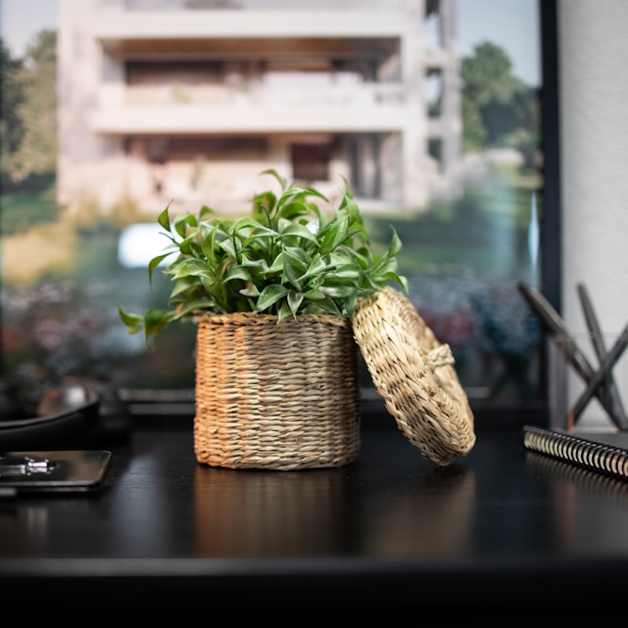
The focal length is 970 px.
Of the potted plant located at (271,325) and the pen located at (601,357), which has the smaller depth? potted plant
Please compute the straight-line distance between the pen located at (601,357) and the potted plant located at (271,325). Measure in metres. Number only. 0.304
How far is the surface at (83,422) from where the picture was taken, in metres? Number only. 0.746
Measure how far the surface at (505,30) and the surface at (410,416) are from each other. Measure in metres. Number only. 0.429
